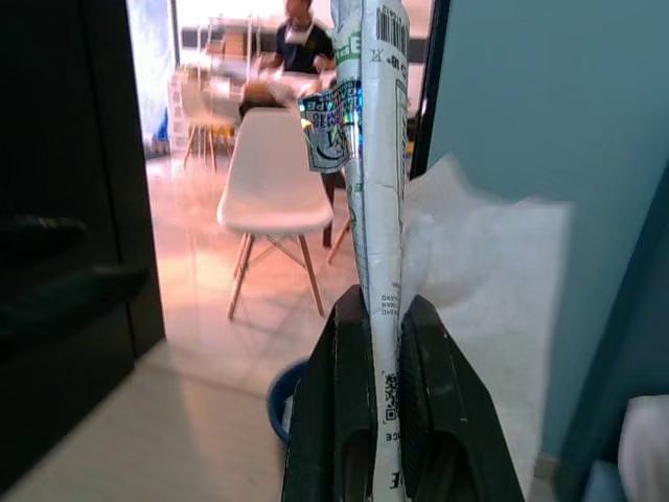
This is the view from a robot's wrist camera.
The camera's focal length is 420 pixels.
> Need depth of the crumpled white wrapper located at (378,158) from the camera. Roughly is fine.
9 cm.
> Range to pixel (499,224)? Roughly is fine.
12 cm.
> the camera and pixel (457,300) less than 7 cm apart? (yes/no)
No.
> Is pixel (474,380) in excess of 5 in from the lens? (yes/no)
No.
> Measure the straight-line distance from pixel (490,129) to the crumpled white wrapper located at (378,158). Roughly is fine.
80 cm.
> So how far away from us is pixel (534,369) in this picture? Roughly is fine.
11 cm.
